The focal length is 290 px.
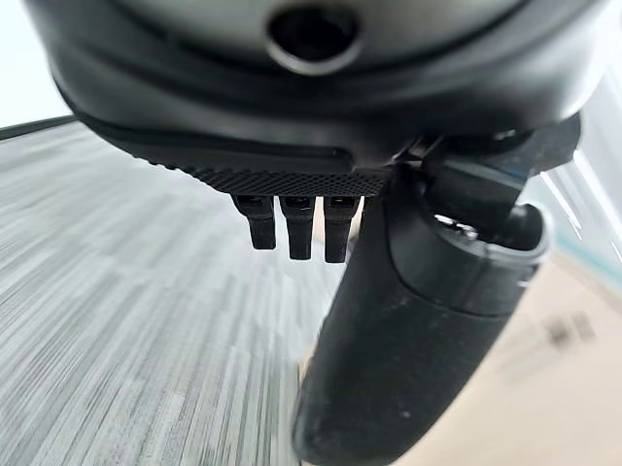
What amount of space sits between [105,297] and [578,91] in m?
0.91

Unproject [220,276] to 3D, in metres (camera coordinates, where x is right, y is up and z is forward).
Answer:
(-0.378, -0.117, 1.064)

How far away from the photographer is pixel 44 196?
0.81 m

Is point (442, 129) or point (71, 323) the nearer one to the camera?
point (442, 129)

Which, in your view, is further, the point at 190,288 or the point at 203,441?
the point at 190,288

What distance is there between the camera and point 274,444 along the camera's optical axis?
767 mm

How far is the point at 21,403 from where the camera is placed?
1.634ft

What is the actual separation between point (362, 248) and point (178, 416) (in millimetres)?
782

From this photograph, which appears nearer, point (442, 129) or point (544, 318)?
point (442, 129)

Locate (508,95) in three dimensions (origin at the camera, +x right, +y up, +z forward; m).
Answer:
(0.028, 0.023, 0.046)

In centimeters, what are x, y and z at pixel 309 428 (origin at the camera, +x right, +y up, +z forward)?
(-0.4, -5.0, 7.9)

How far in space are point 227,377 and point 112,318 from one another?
1.057 feet

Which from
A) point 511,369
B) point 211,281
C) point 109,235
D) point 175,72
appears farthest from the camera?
point 211,281

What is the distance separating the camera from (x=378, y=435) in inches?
2.88

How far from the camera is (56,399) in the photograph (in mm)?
537

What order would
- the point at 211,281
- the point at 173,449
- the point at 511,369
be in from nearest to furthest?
the point at 511,369
the point at 173,449
the point at 211,281

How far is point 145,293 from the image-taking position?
2.671 feet

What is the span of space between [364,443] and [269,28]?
0.294ft

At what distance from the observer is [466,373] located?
0.06m

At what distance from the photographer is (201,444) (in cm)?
65.1

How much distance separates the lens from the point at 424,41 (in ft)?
0.13

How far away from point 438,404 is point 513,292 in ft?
0.10
